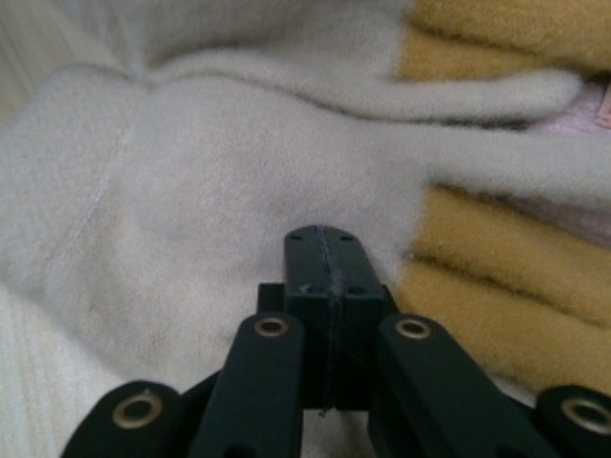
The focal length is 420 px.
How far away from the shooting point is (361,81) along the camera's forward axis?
0.116 metres

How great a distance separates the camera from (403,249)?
0.314ft

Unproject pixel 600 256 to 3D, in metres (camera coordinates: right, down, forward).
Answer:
(0.062, 0.006, 0.091)

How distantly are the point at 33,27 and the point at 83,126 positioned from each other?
102mm

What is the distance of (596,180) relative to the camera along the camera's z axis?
86 millimetres

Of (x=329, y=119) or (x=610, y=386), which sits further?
(x=329, y=119)

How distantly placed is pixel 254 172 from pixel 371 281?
4.1 cm

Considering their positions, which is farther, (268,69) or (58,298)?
(268,69)

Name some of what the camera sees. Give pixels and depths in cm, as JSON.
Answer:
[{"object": "mustard-yellow glove", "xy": [541, 287], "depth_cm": 8.8}, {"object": "cream glove", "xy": [188, 191], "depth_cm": 9.9}]

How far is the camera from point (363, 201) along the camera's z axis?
98mm

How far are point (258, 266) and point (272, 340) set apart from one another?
35mm

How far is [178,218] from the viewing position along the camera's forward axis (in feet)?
0.326

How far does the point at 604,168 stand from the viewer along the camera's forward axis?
0.086 meters

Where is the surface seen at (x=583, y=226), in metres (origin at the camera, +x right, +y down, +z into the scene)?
(0.059, -0.001, 0.092)

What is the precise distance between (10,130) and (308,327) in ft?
0.384

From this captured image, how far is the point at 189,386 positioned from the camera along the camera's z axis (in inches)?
3.44

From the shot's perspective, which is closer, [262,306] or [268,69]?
[262,306]

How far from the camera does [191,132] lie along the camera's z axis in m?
0.106
